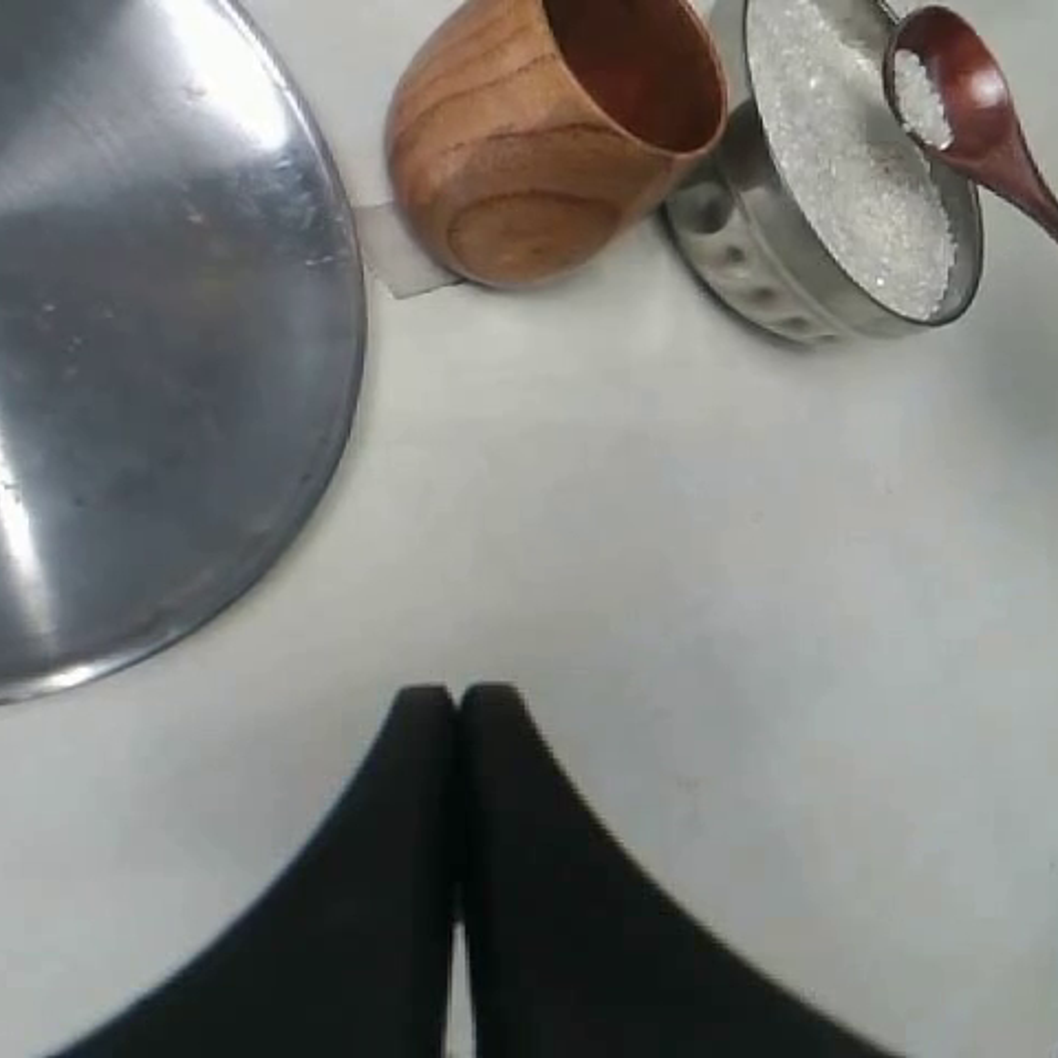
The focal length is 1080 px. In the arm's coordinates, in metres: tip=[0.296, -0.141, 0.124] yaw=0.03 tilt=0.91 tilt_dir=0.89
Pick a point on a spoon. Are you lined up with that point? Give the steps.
Spoon: pixel (988, 148)
Going straight down, the gripper lands at: (33, 780)
Error right in the picture ≈ 0.282 m
Error up in the picture ≈ 0.215 m
Picture right, in the arm's axes = (cos(yaw), sin(yaw)) = (cos(0.03), sin(0.03)) = (1.000, 0.030)
Picture up, in the arm's axes = (-sin(yaw), cos(yaw)) = (-0.030, 1.000)
Move = error right × picture right + error up × picture up = 0.282 × (1.000, 0.030) + 0.215 × (-0.030, 1.000) = (0.276, 0.223) m
Target = tip + move = (0.296, -0.141) + (0.276, 0.223) = (0.572, 0.082) m
Length of the move = √(0.276² + 0.223²) = 0.355 m
Lined up (within 0.02 m)? 0.355 ≥ 0.02, so no
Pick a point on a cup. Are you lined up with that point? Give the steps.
Cup: pixel (547, 120)
Going straight down, the gripper lands at: (33, 780)
Error right in the picture ≈ 0.085 m
Error up in the picture ≈ 0.154 m
Picture right, in the arm's axes = (cos(yaw), sin(yaw)) = (cos(0.03), sin(0.03)) = (1.000, 0.030)
Picture up, in the arm's axes = (-sin(yaw), cos(yaw)) = (-0.030, 1.000)
Move = error right × picture right + error up × picture up = 0.085 × (1.000, 0.030) + 0.154 × (-0.030, 1.000) = (0.080, 0.157) m
Target = tip + move = (0.296, -0.141) + (0.080, 0.157) = (0.376, 0.016) m
Length of the move = √(0.080² + 0.157²) = 0.176 m
Lined up (within 0.02 m)? 0.176 ≥ 0.02, so no
